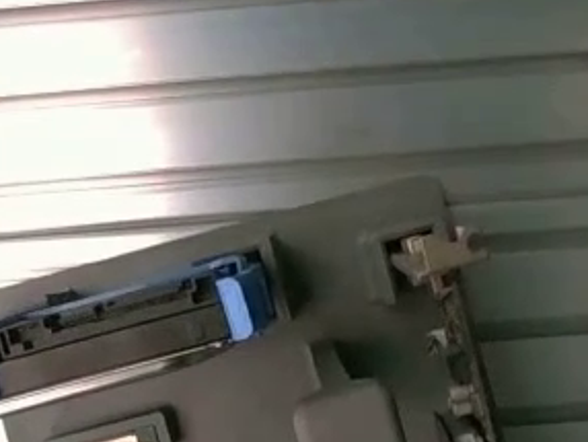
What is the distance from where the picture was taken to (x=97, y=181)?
371 millimetres

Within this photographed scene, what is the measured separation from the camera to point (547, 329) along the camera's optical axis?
0.371 metres

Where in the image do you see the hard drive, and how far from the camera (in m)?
[118,329], 0.213 m

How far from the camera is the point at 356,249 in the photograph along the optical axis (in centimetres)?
36.1

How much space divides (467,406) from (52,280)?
0.192 m

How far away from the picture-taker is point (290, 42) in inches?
14.64

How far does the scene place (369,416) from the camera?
22.3 cm

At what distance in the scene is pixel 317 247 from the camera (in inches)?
14.22

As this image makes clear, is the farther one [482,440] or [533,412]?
[533,412]

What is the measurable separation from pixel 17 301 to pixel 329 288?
5.56 inches

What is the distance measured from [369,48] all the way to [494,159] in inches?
2.99

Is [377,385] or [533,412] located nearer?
[377,385]

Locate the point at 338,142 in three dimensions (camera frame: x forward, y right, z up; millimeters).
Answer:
(371, 20, 35)

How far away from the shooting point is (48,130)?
1.216ft

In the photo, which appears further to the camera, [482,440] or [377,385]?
[482,440]

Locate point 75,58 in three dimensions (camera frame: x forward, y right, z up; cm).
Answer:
(37.1, -10.0, 7.3)

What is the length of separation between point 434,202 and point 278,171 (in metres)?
0.072

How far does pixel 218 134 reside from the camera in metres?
0.370

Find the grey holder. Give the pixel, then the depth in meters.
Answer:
(323, 329), 0.359 meters
